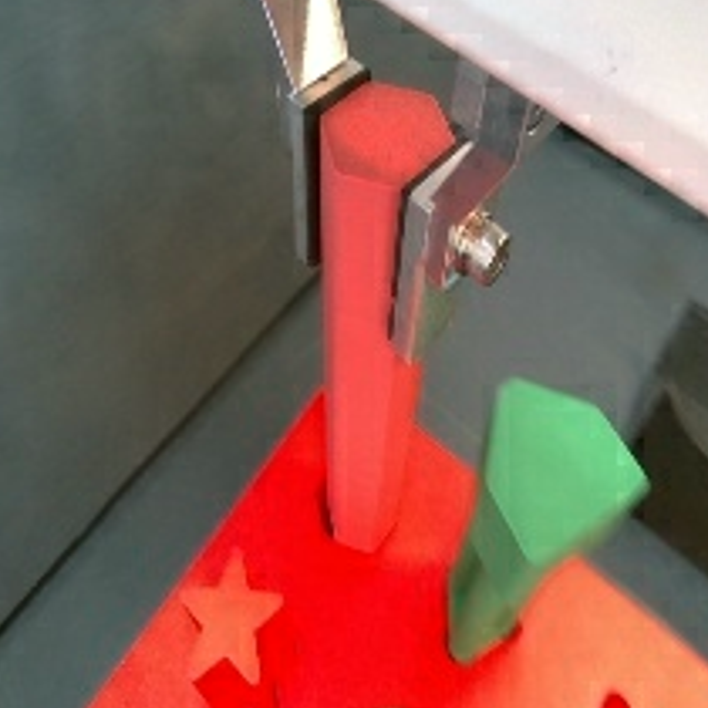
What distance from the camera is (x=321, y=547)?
23.4cm

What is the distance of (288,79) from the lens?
128 millimetres

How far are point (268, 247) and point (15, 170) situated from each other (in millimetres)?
144

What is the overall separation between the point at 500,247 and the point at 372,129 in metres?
0.040

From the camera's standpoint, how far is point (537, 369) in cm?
34.6

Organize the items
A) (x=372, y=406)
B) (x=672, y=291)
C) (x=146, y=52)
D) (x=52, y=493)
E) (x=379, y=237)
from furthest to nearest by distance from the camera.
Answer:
(x=672, y=291)
(x=146, y=52)
(x=52, y=493)
(x=372, y=406)
(x=379, y=237)

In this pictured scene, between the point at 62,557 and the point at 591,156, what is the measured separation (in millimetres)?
448

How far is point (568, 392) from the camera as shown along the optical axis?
338 mm

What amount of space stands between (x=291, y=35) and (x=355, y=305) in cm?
5.3

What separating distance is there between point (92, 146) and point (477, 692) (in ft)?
0.909

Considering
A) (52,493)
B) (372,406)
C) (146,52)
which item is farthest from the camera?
(146,52)

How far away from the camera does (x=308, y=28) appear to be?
0.126 m

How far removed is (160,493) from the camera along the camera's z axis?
0.297 metres

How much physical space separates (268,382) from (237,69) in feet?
0.492

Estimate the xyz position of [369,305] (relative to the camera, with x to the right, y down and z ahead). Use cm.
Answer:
(0.4, -1.0, 14.7)

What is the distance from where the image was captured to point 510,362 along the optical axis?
13.72 inches

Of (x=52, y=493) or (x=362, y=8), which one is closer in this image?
(x=52, y=493)

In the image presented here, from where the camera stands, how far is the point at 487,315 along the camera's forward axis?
367 millimetres

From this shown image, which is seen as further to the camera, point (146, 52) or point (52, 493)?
point (146, 52)

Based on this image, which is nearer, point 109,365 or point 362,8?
point 109,365

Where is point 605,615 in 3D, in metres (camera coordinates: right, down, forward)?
(0.107, 0.084, 0.224)

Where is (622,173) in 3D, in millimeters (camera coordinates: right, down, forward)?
(220, -111, 443)

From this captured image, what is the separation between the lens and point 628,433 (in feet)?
1.050
